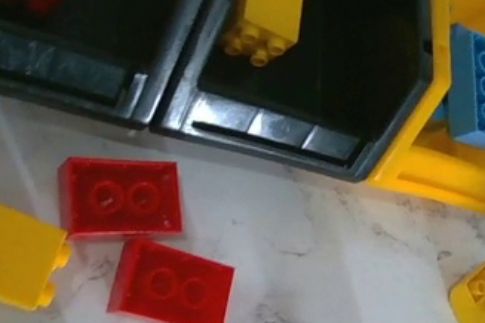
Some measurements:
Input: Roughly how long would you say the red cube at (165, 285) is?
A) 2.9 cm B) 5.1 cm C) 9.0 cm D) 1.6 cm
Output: B) 5.1 cm
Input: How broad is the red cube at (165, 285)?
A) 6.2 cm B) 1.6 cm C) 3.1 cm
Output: C) 3.1 cm
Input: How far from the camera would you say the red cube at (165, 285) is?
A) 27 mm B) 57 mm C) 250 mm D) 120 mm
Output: C) 250 mm
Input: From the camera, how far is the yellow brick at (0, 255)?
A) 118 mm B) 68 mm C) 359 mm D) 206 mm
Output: D) 206 mm
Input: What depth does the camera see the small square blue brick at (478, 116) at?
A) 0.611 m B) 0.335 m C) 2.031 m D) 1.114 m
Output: B) 0.335 m
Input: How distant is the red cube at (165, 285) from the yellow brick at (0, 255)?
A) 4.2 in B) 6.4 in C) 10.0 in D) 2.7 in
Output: D) 2.7 in
